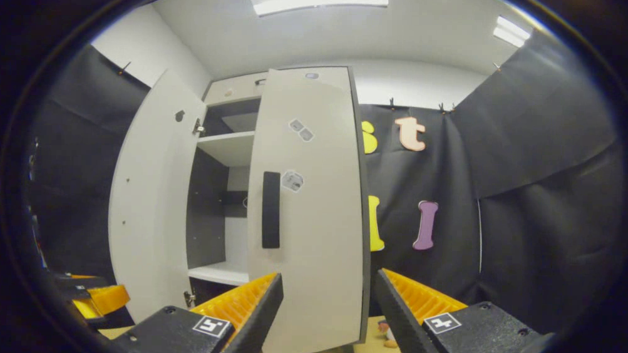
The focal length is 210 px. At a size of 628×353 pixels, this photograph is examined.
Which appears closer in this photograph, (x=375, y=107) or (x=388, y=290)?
(x=388, y=290)

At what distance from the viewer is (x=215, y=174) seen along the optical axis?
2.235 feet

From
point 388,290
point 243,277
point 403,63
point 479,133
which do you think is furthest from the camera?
point 403,63

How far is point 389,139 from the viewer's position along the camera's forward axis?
109.8cm

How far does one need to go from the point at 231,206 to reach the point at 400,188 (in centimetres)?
81.6

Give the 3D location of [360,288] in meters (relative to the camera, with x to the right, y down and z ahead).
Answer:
(0.107, 0.292, 0.386)

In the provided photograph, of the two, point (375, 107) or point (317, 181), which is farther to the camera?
point (375, 107)

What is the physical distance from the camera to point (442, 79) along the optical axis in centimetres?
161.5

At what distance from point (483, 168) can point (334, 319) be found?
44.74 inches

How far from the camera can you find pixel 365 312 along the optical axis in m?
0.368

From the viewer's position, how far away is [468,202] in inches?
35.21

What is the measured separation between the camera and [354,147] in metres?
0.490

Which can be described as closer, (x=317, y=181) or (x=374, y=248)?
(x=317, y=181)

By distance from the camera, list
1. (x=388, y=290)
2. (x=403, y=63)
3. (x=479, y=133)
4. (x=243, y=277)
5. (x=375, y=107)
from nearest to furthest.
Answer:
(x=388, y=290) < (x=243, y=277) < (x=479, y=133) < (x=375, y=107) < (x=403, y=63)

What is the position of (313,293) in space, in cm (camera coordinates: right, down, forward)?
(-0.4, 28.9, 36.9)

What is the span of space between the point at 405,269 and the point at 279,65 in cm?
242.7

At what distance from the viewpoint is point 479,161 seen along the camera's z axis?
87.1 cm

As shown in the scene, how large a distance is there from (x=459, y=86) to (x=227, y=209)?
8.154 feet

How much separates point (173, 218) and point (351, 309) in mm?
528

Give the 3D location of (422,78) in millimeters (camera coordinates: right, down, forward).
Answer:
(1082, -1182, 1620)

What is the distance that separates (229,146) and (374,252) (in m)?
0.836

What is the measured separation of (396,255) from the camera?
887 millimetres

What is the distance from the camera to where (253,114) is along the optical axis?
2.237 ft
